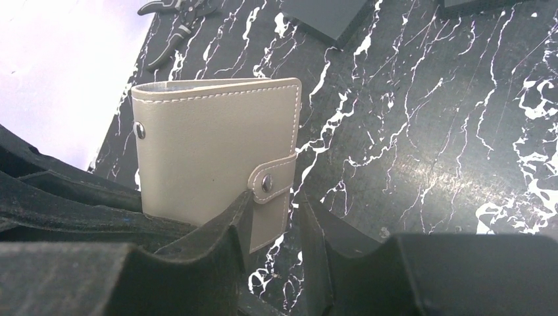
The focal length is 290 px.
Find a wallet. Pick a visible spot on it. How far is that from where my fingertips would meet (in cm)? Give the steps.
Where the fingertips would meet: at (275, 197), depth ≈ 14.9 cm
Wallet: at (216, 126), depth ≈ 12.2 cm
Forward = object depth - fingertip depth = 12.2 - 14.9 = -2.7 cm
Right of the fingertips ≈ -2.5 cm
Down from the fingertips ≈ -3.4 cm
Distance = √(forward² + right² + down²) = √((-2.7)² + (-2.5)² + (-3.4)²) = 5.0 cm
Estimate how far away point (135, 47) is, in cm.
51.6
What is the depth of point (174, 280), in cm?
4.5
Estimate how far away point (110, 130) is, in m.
0.51
